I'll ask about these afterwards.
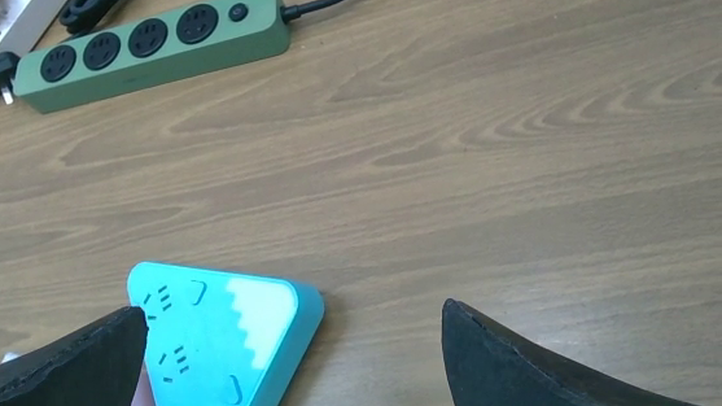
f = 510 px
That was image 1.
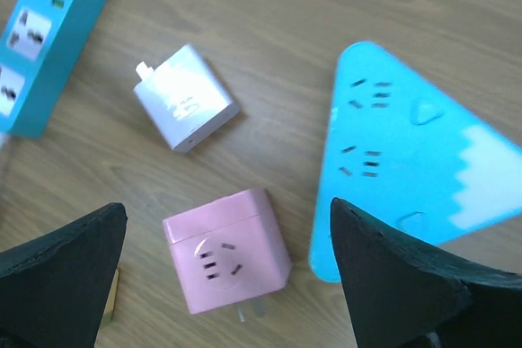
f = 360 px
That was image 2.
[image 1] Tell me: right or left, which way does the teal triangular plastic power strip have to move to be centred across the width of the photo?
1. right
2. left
1
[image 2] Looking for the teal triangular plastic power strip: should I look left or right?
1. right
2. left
1
